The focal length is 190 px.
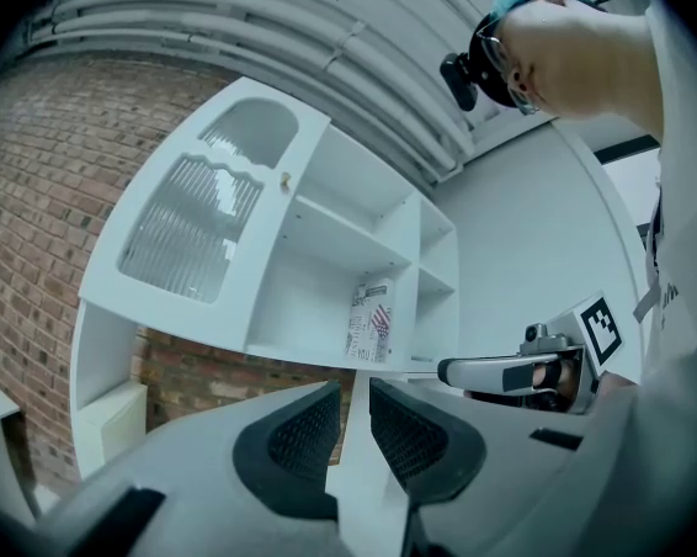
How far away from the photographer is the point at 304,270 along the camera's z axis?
1.991 ft

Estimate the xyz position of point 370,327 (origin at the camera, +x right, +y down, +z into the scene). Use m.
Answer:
(0.066, 0.148, 0.552)

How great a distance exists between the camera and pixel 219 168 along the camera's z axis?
283 mm

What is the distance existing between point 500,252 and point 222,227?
1199mm

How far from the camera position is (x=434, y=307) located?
0.73 metres

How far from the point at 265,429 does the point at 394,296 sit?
535 millimetres

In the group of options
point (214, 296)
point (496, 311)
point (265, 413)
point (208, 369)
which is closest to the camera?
point (265, 413)

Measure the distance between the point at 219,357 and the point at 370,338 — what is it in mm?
460

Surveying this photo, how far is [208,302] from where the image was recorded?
24.2cm

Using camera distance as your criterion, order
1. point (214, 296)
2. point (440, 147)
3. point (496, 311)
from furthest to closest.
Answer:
point (440, 147) > point (496, 311) > point (214, 296)

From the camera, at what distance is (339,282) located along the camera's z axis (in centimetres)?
66.9

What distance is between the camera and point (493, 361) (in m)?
0.12

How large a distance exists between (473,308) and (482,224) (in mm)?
525

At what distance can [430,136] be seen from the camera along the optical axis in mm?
911

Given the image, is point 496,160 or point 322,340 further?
point 496,160

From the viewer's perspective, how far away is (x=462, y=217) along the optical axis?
44.39 inches

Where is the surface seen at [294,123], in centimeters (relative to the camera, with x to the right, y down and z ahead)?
(-13.6, -39.9, 39.5)

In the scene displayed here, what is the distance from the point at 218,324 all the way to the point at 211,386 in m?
0.38

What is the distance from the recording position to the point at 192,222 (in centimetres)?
25.0

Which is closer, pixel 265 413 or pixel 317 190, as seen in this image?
pixel 265 413

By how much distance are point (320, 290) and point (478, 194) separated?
1.23 meters

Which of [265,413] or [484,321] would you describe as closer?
[265,413]

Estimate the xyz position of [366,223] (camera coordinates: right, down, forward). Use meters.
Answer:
(0.078, -0.241, 0.802)
